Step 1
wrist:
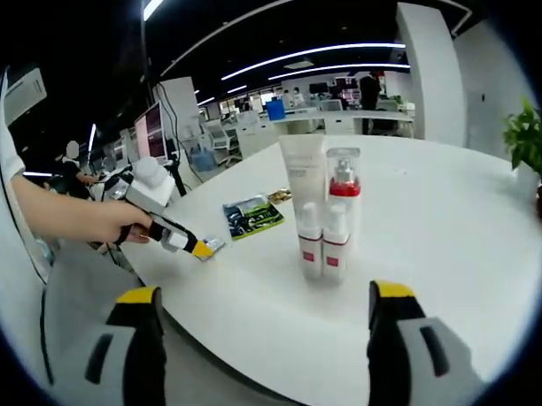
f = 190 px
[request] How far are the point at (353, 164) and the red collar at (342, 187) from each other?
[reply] 3.0 centimetres
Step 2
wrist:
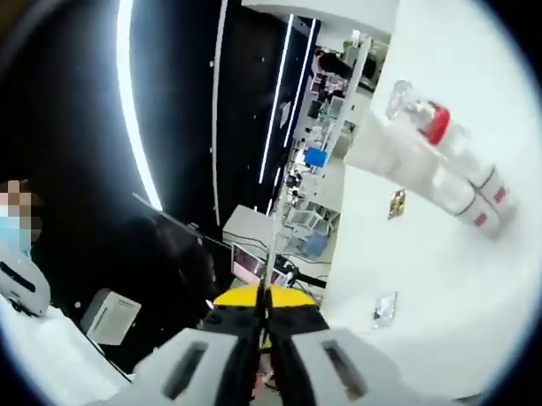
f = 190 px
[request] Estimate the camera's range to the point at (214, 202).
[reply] 404.9 centimetres
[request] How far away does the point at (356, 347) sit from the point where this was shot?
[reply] 4.4 centimetres
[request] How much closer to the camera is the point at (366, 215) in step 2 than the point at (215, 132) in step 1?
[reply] 290.5 centimetres
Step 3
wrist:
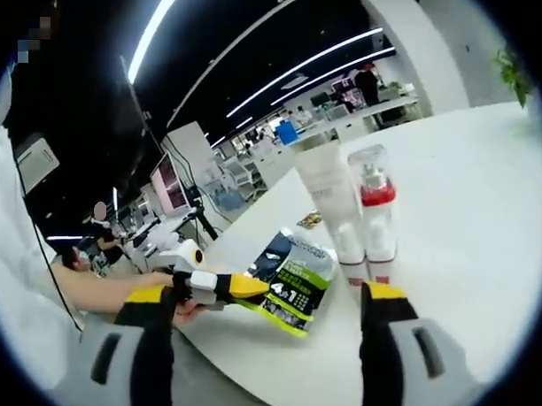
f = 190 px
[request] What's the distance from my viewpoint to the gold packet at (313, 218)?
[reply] 44.2 centimetres
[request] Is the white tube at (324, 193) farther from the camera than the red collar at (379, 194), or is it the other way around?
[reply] the white tube
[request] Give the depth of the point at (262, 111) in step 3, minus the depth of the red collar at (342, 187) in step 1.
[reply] 483.4 centimetres
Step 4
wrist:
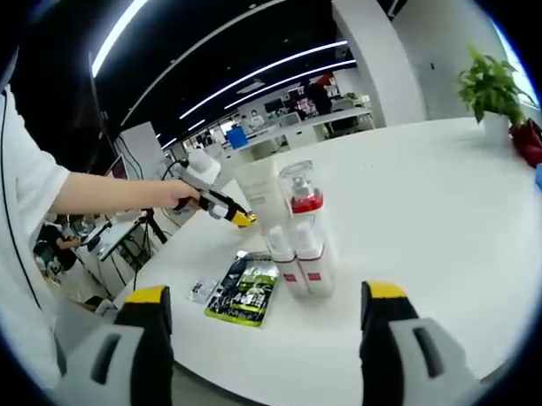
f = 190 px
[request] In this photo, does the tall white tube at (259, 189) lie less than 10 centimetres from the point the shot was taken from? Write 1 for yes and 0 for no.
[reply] 0
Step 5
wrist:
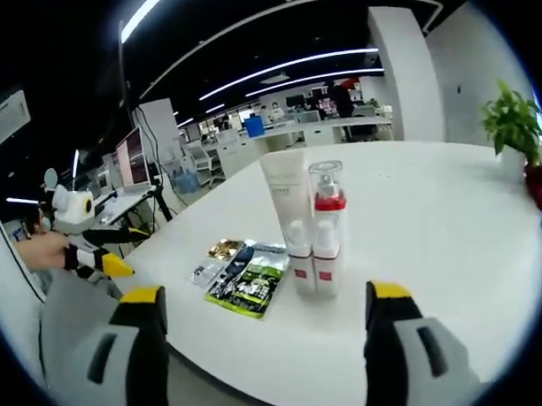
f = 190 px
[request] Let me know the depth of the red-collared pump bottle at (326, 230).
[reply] 18.1 centimetres
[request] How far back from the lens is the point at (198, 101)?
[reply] 462.7 centimetres
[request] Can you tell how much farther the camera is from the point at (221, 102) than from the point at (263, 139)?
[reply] 179.9 centimetres
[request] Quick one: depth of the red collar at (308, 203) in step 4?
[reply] 20.6 centimetres
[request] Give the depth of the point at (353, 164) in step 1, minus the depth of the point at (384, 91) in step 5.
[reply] -381.1 centimetres
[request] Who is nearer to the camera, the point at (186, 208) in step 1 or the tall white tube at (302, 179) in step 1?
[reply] the tall white tube at (302, 179) in step 1
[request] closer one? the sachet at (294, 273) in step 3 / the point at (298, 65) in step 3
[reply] the sachet at (294, 273) in step 3
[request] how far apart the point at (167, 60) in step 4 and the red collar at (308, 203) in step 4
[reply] 345.6 centimetres
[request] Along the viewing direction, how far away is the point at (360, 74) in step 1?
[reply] 397.8 centimetres
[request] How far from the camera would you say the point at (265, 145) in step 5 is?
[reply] 303.3 centimetres
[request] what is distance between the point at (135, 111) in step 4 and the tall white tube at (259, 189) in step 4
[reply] 470.5 centimetres
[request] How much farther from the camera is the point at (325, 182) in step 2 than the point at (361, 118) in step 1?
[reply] 50.7 centimetres
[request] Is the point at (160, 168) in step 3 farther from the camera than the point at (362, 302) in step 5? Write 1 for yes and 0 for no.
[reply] 1
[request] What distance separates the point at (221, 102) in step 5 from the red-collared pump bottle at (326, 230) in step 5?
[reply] 569.9 centimetres
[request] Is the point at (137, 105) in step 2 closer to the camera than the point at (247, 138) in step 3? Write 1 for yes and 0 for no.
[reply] 1
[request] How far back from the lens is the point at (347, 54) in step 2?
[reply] 228.9 centimetres
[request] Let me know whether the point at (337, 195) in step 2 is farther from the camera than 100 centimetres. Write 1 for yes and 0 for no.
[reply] 1
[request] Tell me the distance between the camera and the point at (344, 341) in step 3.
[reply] 15.3 centimetres
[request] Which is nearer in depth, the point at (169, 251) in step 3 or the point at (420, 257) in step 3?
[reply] the point at (420, 257) in step 3
